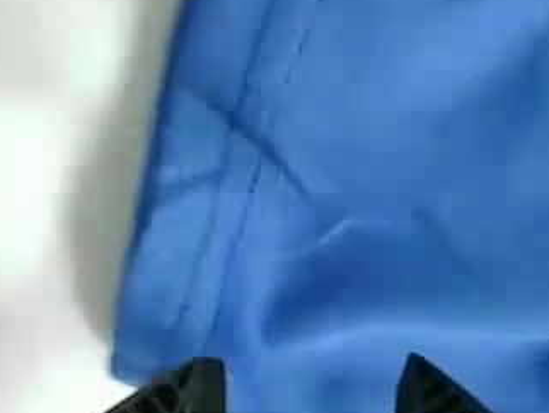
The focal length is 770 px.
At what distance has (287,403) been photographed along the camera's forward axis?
0.179m

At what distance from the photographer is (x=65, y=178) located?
0.170 m

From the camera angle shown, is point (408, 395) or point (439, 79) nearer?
point (408, 395)

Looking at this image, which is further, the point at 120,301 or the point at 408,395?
the point at 120,301

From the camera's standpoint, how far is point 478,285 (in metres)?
0.171

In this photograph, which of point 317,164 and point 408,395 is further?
point 317,164

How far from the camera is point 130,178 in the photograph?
6.72 inches

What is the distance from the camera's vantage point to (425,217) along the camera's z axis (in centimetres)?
16.9

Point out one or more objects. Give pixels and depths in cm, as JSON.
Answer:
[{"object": "blue shirt", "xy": [483, 173], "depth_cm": 16.5}]

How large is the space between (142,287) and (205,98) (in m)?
0.043

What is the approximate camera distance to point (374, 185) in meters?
0.166

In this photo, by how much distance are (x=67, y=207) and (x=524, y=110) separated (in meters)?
0.100

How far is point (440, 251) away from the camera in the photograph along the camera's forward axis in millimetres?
170

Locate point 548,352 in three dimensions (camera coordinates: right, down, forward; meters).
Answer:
(0.066, 0.035, 0.184)

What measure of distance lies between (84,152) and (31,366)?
5.7 centimetres

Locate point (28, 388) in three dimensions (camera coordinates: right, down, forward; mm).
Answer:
(-61, 45, 188)

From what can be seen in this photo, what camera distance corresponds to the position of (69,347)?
0.606 feet
